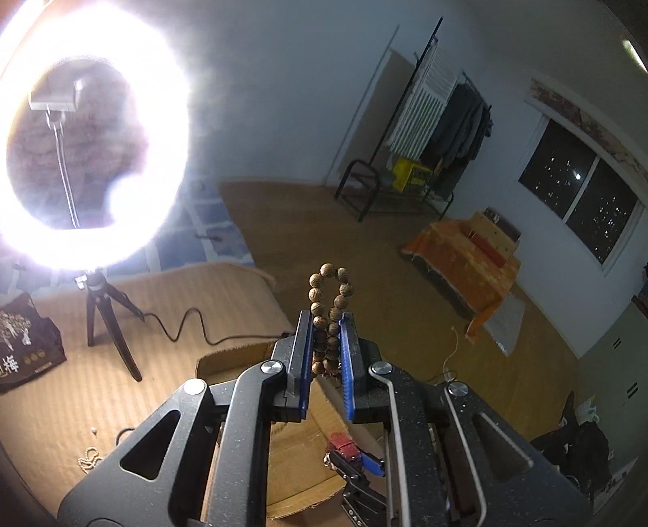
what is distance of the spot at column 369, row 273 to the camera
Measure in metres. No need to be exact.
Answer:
1.35 metres
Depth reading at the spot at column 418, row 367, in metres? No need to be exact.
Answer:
0.94 metres
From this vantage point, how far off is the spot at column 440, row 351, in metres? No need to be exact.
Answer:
1.06 metres
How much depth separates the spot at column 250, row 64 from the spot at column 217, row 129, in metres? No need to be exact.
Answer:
0.19 metres
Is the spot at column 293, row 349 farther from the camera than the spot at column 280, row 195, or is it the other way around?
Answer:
the spot at column 280, row 195
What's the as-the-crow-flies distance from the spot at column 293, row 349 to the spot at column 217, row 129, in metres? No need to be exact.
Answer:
1.58 metres
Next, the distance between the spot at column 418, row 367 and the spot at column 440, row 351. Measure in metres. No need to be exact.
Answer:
0.20 metres
